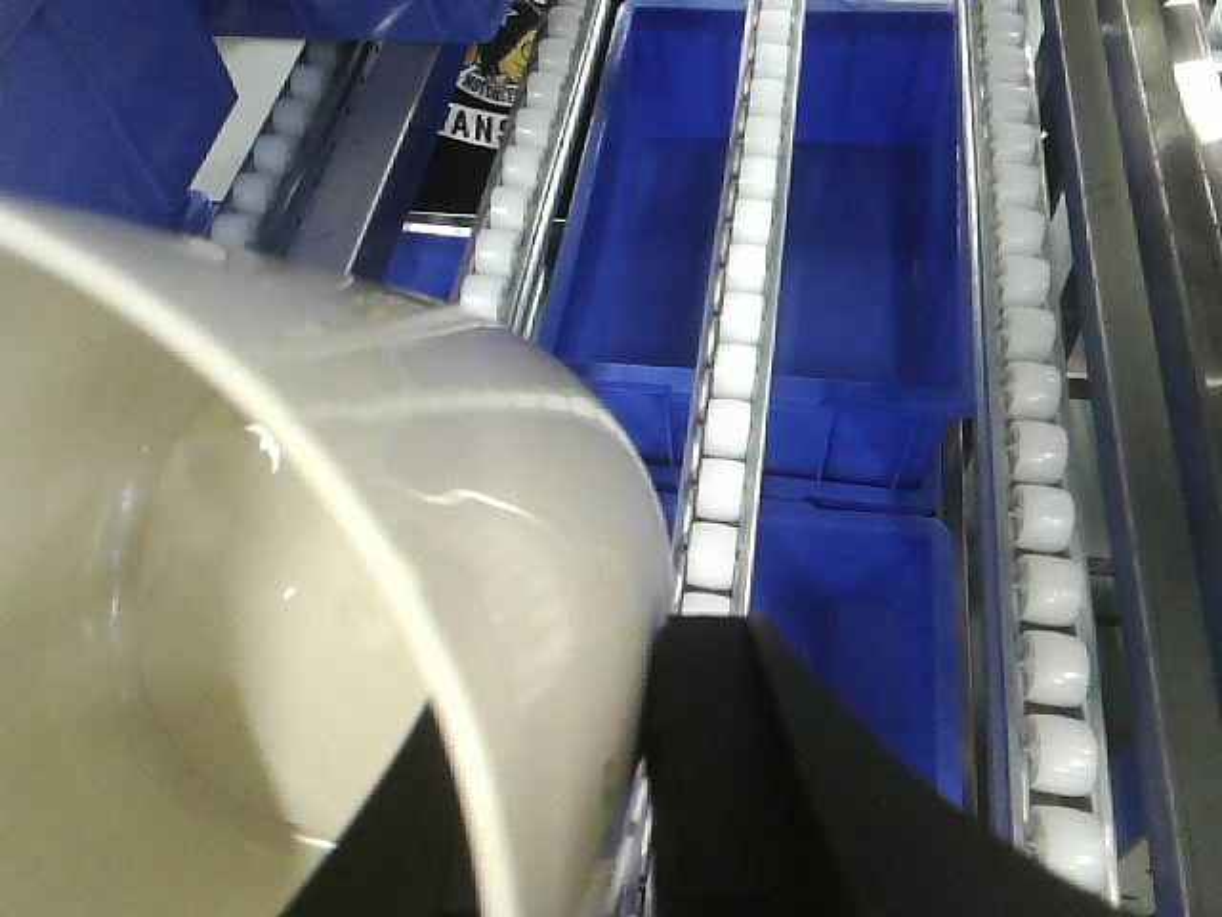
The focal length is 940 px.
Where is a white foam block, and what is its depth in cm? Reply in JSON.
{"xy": [1045, 514], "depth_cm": 43.8}
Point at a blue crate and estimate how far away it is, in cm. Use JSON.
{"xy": [117, 90], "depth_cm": 52.8}
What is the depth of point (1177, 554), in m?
0.443
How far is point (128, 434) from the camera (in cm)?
15.0
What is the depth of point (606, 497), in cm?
10.9
